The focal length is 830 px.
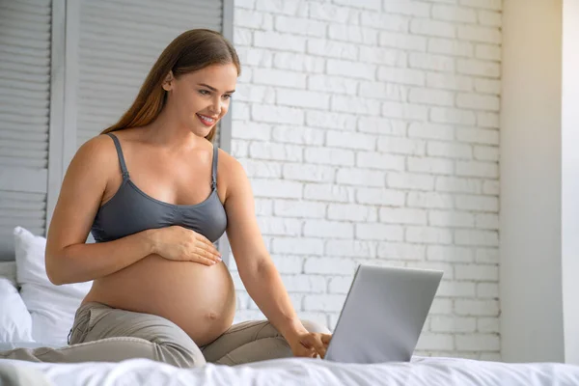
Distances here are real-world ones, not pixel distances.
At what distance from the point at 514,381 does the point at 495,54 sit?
3643 mm

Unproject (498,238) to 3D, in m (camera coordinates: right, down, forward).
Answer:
(1.21, 0.27, 4.79)

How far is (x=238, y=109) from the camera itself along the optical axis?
13.9 ft

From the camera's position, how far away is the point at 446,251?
4648 millimetres

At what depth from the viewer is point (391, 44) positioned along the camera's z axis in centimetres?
459

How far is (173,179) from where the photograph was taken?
216 centimetres

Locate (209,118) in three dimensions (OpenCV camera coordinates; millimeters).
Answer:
(-211, -199, 2193)

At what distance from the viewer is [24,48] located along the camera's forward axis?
379 centimetres

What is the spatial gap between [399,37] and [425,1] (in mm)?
280

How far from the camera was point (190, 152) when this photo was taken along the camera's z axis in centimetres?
226

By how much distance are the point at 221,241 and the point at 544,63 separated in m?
2.01

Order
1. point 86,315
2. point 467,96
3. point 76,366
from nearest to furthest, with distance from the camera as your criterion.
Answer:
point 76,366
point 86,315
point 467,96

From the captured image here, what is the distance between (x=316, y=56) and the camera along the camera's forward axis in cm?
443

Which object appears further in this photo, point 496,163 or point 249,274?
point 496,163

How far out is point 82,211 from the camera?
79.4 inches

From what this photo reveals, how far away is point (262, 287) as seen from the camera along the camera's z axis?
7.21 ft

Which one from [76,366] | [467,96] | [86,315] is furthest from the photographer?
[467,96]

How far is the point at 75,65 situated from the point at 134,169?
6.32 feet

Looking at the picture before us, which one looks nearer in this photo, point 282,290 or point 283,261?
point 282,290

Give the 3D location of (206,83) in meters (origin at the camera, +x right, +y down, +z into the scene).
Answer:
(-0.22, -0.29, 2.16)

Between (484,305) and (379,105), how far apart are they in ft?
4.25

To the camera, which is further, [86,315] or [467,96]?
[467,96]

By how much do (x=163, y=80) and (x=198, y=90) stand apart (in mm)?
109
